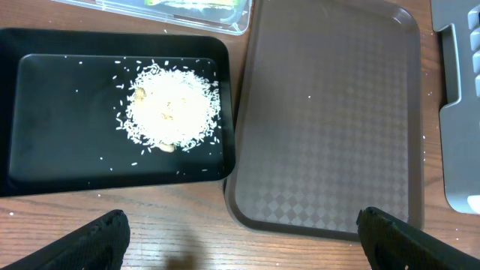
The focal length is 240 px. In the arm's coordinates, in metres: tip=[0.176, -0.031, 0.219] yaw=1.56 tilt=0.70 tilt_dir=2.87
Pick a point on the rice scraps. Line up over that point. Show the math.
Rice scraps: at (169, 109)
Going straight down, the gripper lands at: (201, 198)
Error right in the image: about -0.048 m
Error up in the image: about 0.113 m
Image right, in the arm's axes = (cos(yaw), sin(yaw)) = (cos(1.56), sin(1.56)) = (0.011, 1.000)
Image up, in the arm's axes = (-sin(yaw), cos(yaw)) = (-1.000, 0.011)
Move = error right * image right + error up * image up = -0.048 * (0.011, 1.000) + 0.113 * (-1.000, 0.011) = (-0.114, -0.047) m
New position = tip + move = (0.176, -0.031) + (-0.114, -0.047) = (0.062, -0.078) m
Distance to move = sqrt((-0.114)^2 + (-0.047)^2) = 0.123 m
Already lined up (within 0.02 m)? 0.123 >= 0.02, so no
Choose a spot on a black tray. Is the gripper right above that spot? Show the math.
Black tray: at (45, 162)
Going straight down, the gripper lands at: (201, 198)
Error right in the image: about -0.185 m
Error up in the image: about 0.040 m
Image right, in the arm's axes = (cos(yaw), sin(yaw)) = (cos(1.56), sin(1.56)) = (0.011, 1.000)
Image up, in the arm's axes = (-sin(yaw), cos(yaw)) = (-1.000, 0.011)
Move = error right * image right + error up * image up = -0.185 * (0.011, 1.000) + 0.040 * (-1.000, 0.011) = (-0.042, -0.185) m
New position = tip + move = (0.176, -0.031) + (-0.042, -0.185) = (0.134, -0.216) m
Distance to move = sqrt((-0.042)^2 + (-0.185)^2) = 0.190 m
Lined up (within 0.02 m)? 0.190 >= 0.02, so no
